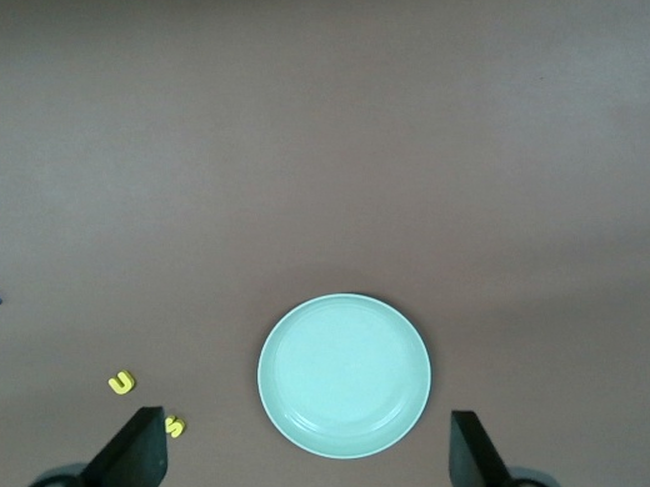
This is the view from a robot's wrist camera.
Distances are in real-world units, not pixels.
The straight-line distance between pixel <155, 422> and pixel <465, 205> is 46.3 centimeters.
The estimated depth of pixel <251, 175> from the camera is 55.3 centimeters.
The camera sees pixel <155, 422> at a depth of 14.4 centimeters.
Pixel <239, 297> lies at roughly 57.1 centimeters from the camera.
